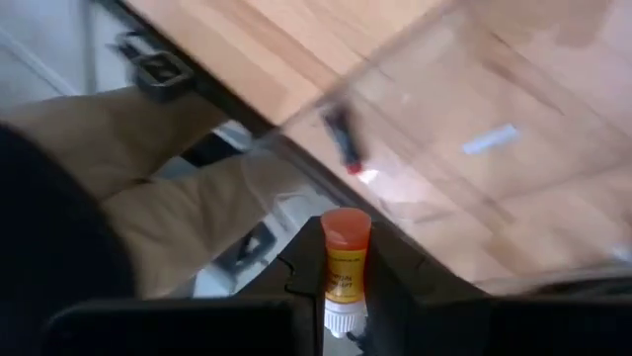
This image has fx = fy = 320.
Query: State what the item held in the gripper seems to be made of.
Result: It seems to be made of plastic.
Query: depth from camera for the spot at pixel (546, 58)
Report lengths in millimetres.
Result: 200
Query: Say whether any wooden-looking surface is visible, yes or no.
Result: Yes
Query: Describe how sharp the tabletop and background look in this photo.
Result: Blurry
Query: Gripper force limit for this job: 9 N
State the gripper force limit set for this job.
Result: 9 N
Query: Checking: how far is the small bottle at (343, 269) from the spot at pixel (574, 134)? Report lengths in millimetres.
Result: 213
Query: Depth ordering question: the spot at pixel (358, 301) in front of the spot at pixel (322, 129) relative to the camera? Yes or no?
Result: yes
